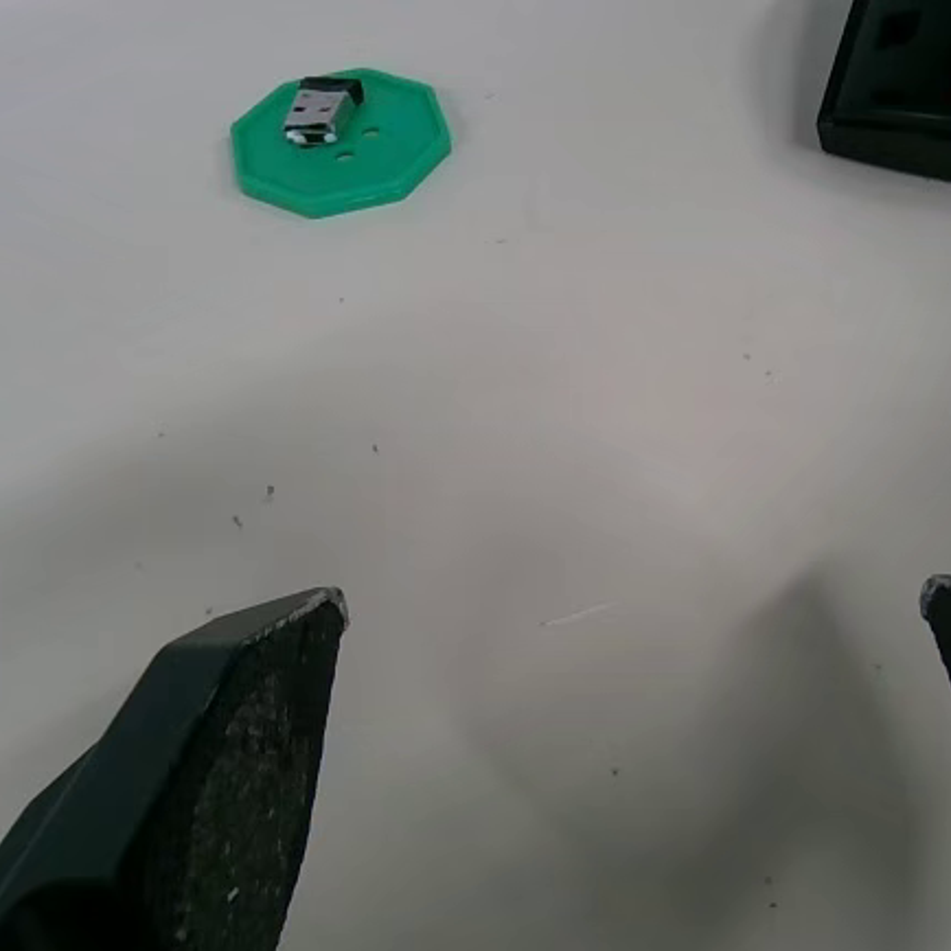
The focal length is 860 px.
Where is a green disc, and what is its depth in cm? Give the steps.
Location: (395, 141)
Endpoints: (236, 163), (442, 122)
Apparent size = √((442 − 236)² + (163 − 122)²) = 210 px
Actual size ≈ 4.6 cm
Depth = focal length × actual size / apparent size = 860 × 4.6 / 210 = 18.8 cm
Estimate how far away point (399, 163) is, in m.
0.182
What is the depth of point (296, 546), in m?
0.136
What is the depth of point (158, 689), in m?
0.068
